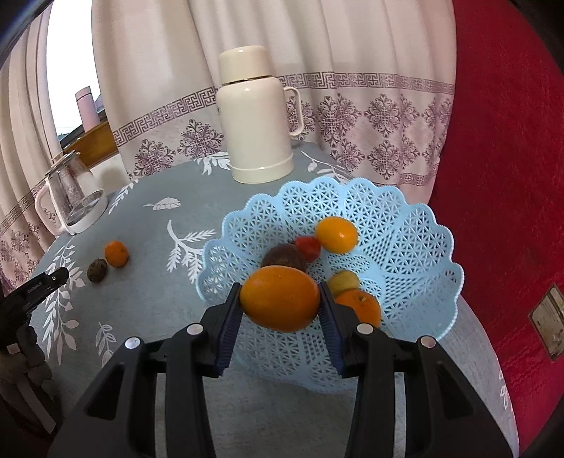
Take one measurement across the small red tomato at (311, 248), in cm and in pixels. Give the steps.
Real span ≈ 2.7 cm
Opposite edges: (301, 236), (318, 257)
Span in pixels = √((318 − 301)² + (257 − 236)²) = 27 px
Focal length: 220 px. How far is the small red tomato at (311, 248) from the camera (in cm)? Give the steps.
Depth = focal length × real span ÷ span in pixels = 220 × 2.7 ÷ 27 = 22.0 cm
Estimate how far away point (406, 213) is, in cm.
19.4
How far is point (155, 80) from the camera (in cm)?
40.6
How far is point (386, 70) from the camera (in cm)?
47.0
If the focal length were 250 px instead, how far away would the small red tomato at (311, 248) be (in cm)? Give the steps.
Depth = focal length × real span ÷ span in pixels = 250 × 2.7 ÷ 27 = 25.0 cm
